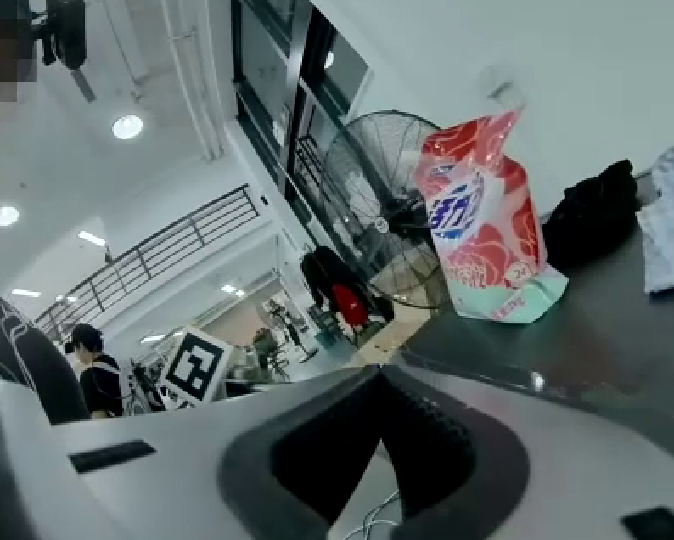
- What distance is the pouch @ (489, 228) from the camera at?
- It's about 0.231 m away.
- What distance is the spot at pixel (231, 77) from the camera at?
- It's about 3.626 m away.
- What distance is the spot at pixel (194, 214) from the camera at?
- It's about 5.173 m away.
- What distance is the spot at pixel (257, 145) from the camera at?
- It's about 4.462 m away.
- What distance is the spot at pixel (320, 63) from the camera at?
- It's about 1.824 m away.
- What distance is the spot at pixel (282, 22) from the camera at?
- It's about 1.993 m away.
